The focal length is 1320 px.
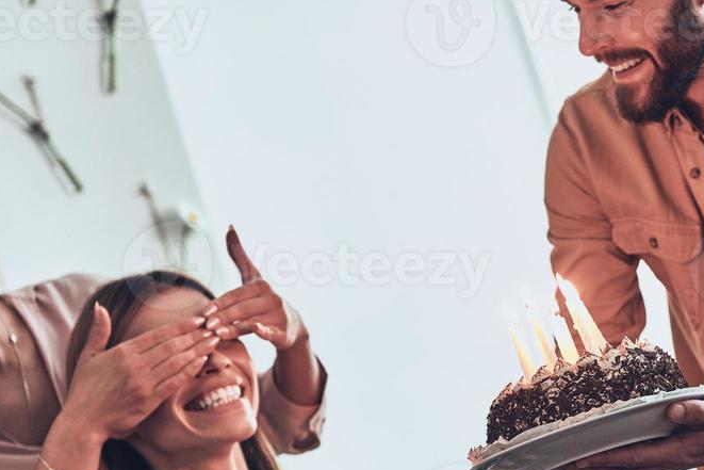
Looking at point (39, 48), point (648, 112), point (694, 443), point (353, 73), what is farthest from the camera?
point (353, 73)

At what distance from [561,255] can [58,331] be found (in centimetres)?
134

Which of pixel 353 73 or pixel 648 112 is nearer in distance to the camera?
pixel 648 112

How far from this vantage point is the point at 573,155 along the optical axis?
251 centimetres

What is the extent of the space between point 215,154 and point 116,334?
2.25 meters

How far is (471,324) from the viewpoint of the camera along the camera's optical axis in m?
5.05

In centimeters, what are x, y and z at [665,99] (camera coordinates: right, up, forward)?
(55, 24, 228)

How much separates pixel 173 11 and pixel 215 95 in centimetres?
34

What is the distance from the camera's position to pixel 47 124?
14.0ft

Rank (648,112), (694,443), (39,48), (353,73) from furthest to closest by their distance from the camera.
(353,73) > (39,48) > (648,112) > (694,443)

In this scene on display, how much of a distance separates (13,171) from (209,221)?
2.08 ft

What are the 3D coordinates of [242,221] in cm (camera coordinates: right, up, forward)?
(-39, 5, 485)

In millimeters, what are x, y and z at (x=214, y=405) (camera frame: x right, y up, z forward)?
(-254, -319, 2500)

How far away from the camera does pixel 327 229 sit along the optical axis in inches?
196

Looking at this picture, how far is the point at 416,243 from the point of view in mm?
5054

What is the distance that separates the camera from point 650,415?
1.70 metres

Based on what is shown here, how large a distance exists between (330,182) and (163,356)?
2628mm

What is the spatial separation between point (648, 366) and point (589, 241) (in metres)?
0.66

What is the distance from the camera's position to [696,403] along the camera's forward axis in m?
1.69

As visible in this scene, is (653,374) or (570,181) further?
(570,181)

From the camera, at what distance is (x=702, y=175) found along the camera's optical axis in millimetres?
2315

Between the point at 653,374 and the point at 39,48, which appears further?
the point at 39,48

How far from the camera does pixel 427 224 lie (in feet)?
16.7
